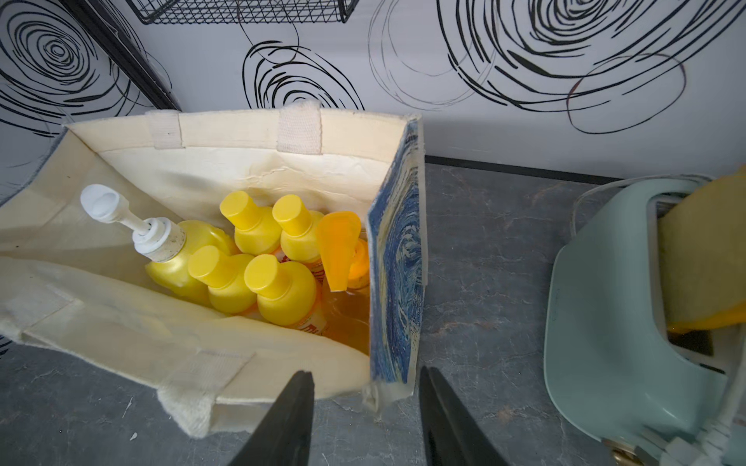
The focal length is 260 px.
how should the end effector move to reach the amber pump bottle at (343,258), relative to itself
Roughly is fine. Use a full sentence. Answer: Getting the fingertips onto the amber pump bottle at (343,258) requires moving 0.02 m left, 0.00 m up and 0.08 m forward.
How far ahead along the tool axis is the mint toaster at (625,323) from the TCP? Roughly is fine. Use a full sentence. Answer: In the pointing direction, the distance still to close between the jaws and the mint toaster at (625,323) is 0.10 m.
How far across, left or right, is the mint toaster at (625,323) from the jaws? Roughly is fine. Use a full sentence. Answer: The lateral move that lines the hand up with the mint toaster at (625,323) is 0.21 m right.
